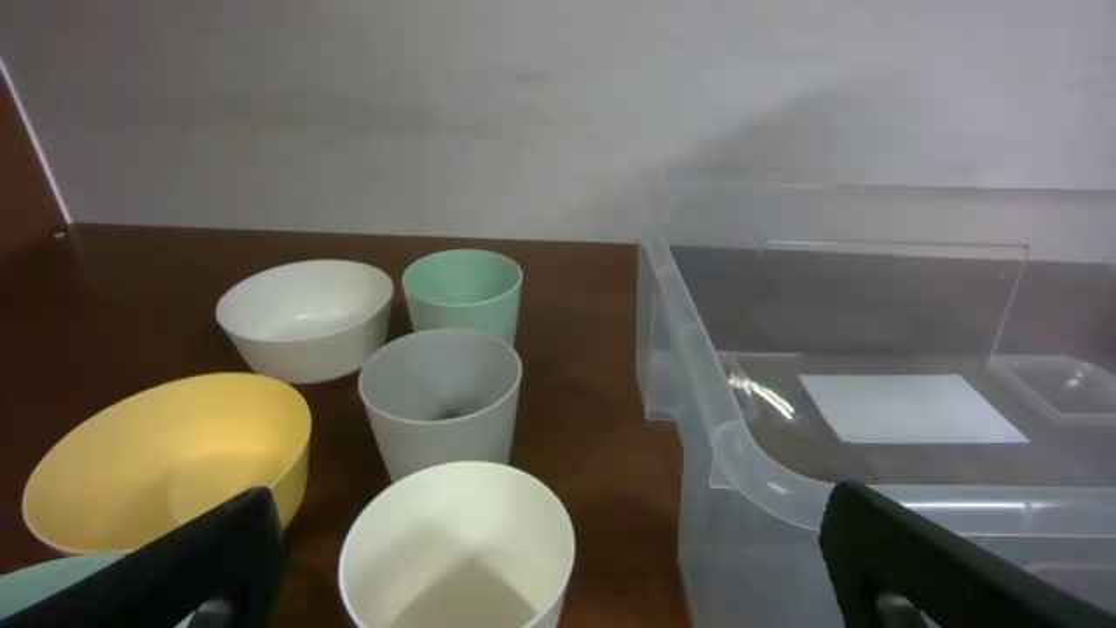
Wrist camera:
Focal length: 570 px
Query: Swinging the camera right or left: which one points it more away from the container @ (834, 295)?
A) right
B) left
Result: B
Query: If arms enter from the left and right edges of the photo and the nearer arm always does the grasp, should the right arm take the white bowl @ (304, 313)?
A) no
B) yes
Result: A
